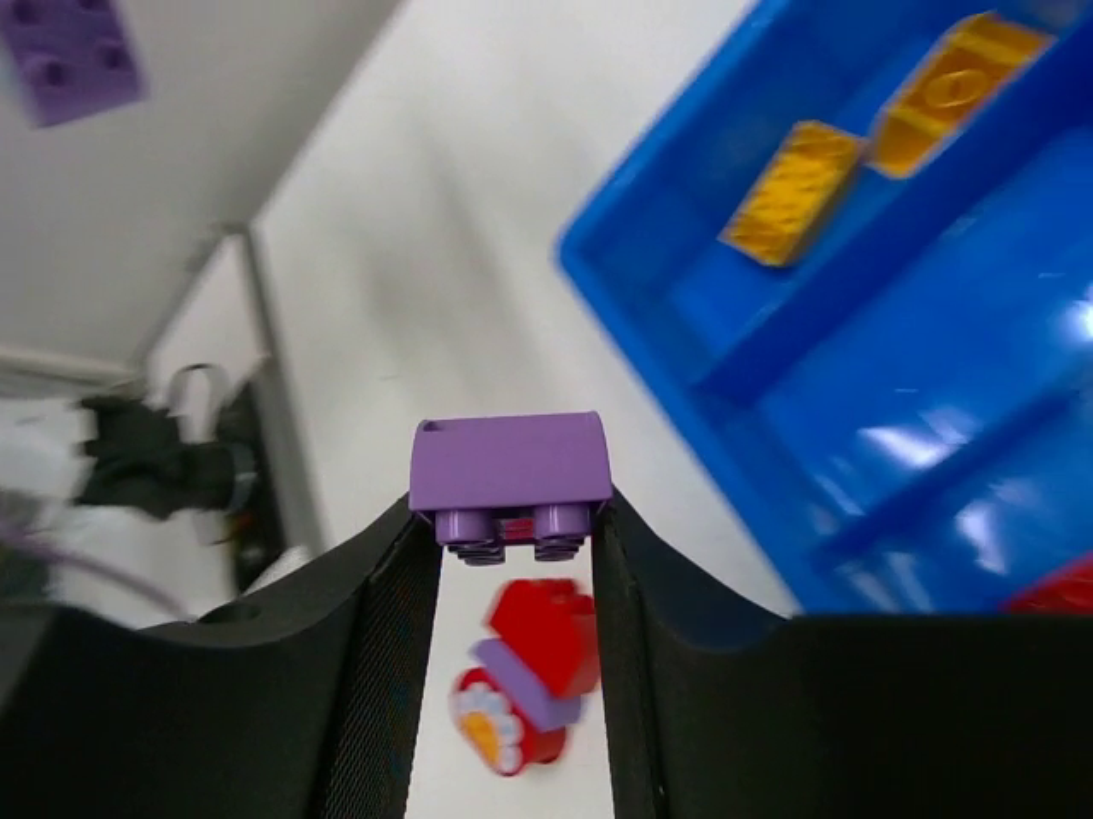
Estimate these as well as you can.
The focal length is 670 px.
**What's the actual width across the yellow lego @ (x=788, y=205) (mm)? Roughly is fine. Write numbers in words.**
thirty-six millimetres

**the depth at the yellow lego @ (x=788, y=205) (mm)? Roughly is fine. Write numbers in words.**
three hundred two millimetres

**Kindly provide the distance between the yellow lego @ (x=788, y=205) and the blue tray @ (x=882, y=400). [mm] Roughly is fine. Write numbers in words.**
ninety-seven millimetres

